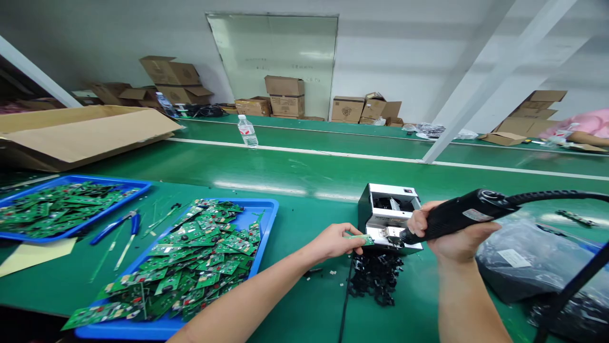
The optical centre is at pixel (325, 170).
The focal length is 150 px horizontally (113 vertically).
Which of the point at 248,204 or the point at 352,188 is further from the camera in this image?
the point at 352,188

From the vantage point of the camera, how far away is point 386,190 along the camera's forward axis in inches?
15.85

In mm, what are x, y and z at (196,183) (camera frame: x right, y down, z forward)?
(-511, 67, 592)

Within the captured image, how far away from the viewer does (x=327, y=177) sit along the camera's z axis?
659 mm

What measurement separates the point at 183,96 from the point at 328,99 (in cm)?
262.7

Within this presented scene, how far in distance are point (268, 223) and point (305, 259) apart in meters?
0.194

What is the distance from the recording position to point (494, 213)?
161mm

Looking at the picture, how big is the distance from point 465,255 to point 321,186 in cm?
46.3

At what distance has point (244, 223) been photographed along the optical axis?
434 millimetres

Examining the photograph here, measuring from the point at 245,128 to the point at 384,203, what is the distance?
803 mm

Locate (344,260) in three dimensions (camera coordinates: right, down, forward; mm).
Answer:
(50, 295, 373)

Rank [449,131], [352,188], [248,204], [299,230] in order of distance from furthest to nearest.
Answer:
[449,131]
[352,188]
[248,204]
[299,230]

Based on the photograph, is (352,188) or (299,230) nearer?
(299,230)

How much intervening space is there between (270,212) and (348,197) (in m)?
0.279

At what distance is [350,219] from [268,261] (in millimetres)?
256

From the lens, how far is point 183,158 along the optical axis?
2.503 ft

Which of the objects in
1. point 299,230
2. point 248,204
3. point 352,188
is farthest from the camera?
point 352,188

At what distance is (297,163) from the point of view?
73.3 centimetres

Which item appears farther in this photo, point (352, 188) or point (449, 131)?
point (449, 131)

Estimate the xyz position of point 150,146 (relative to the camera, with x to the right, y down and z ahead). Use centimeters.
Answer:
(-103.0, -19.5, 88.0)

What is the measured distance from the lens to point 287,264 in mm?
256

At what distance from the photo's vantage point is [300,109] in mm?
2699

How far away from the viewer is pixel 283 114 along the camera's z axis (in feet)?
8.728
